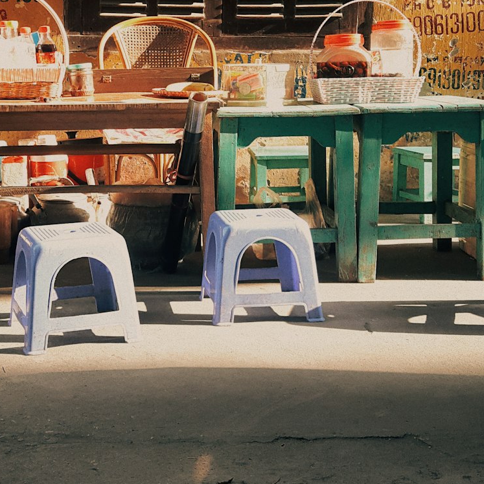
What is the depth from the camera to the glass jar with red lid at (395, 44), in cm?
493.0
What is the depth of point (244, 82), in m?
4.938
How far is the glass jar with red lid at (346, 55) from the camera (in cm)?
487.5
